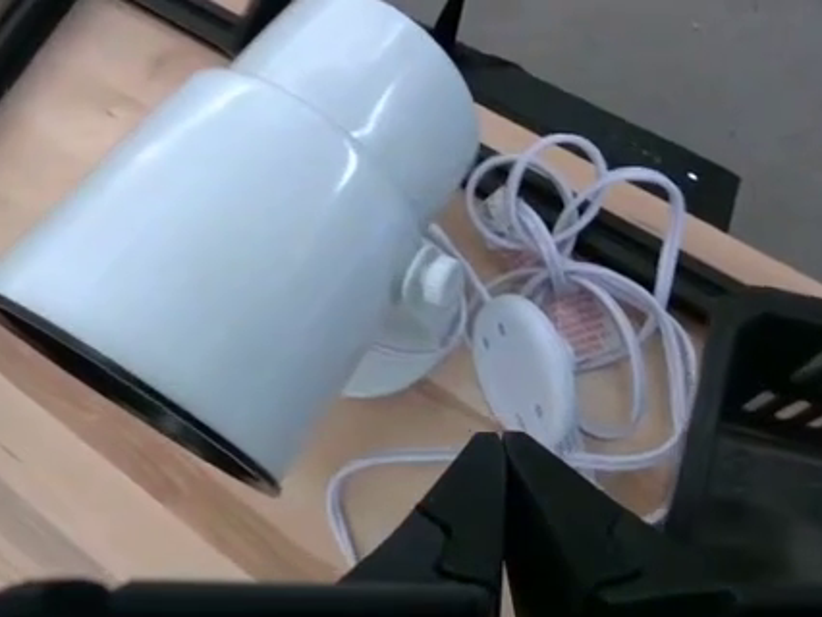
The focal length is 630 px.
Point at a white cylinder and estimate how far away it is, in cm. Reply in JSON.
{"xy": [201, 282], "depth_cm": 16.2}
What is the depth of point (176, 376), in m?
0.155
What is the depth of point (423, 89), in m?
0.211
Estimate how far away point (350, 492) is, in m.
0.316
